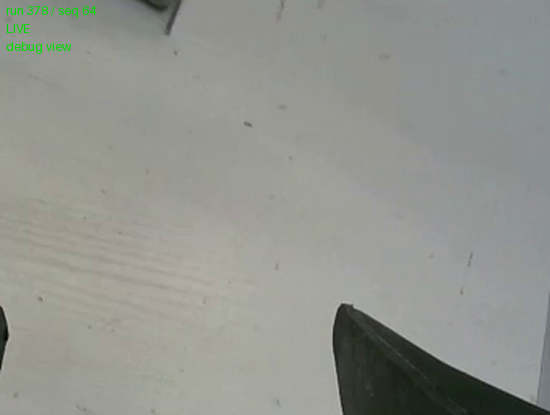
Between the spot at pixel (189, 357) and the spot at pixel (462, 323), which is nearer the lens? the spot at pixel (189, 357)
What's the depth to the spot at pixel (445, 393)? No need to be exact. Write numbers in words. ten centimetres
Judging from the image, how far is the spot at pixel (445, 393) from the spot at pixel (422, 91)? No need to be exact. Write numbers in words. twenty-nine centimetres
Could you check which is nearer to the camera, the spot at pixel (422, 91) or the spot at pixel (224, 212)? the spot at pixel (224, 212)
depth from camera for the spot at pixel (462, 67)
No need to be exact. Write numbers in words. thirty-eight centimetres
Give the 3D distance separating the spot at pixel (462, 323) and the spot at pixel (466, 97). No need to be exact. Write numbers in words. thirteen centimetres
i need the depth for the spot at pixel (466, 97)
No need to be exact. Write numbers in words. thirty-seven centimetres
